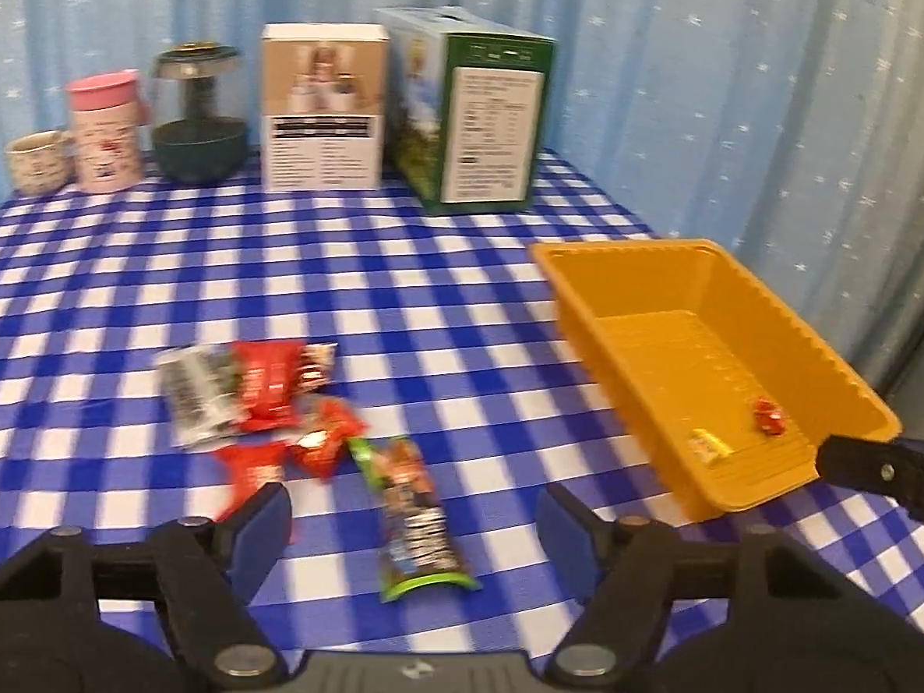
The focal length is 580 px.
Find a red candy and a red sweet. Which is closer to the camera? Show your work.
Red candy: pixel (252, 465), depth ≈ 31.8 cm
Red sweet: pixel (269, 367), depth ≈ 37.3 cm
Compare the depths: 31.8 < 37.3
Answer: red candy
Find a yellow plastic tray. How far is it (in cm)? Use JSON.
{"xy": [680, 335], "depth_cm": 50.1}
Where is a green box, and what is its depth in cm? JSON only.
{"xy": [468, 82], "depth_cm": 54.1}
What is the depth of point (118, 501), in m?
0.312
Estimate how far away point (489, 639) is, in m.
0.274
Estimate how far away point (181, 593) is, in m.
0.073
